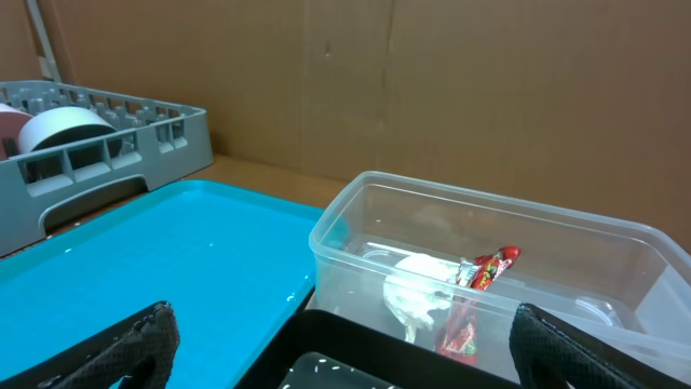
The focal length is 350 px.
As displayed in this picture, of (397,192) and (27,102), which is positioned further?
(27,102)

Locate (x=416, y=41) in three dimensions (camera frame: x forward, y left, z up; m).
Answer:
(0.532, -0.113, 0.231)

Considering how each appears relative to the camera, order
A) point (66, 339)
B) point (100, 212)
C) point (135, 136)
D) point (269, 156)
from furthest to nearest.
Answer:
point (269, 156) → point (135, 136) → point (100, 212) → point (66, 339)

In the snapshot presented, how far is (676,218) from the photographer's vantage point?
0.500 metres

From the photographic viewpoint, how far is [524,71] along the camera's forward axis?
1.632 feet

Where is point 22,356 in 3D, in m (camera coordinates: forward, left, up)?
(0.282, 0.260, -0.132)

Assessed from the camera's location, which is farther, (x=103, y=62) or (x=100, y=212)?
(x=103, y=62)

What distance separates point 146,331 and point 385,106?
550 mm

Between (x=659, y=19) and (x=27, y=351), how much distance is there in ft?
2.442

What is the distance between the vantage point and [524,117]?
1.709ft

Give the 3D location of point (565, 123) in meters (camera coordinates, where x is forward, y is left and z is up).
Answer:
(0.504, -0.323, 0.101)

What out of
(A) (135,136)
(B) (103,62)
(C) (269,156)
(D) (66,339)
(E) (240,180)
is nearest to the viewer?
(D) (66,339)

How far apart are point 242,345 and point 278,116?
1.494ft

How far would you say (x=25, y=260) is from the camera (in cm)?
37.2

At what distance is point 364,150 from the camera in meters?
0.633

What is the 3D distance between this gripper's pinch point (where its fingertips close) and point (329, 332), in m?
0.214

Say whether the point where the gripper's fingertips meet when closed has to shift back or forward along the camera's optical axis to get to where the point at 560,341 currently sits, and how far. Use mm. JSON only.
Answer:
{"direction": "back", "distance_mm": 21}

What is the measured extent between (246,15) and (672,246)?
65.8 centimetres

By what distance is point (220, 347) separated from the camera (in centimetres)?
30.5

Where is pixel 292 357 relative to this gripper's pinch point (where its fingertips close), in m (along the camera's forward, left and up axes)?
(0.196, 0.042, -0.102)

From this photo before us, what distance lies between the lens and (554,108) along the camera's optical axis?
50.2 cm

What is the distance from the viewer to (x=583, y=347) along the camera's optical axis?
0.224 feet

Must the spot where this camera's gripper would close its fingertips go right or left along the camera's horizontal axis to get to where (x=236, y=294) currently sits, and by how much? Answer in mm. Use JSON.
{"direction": "left", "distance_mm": 110}

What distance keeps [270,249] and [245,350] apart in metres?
0.154

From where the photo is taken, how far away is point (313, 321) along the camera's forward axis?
29.4 centimetres

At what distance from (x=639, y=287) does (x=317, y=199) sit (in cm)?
42.7
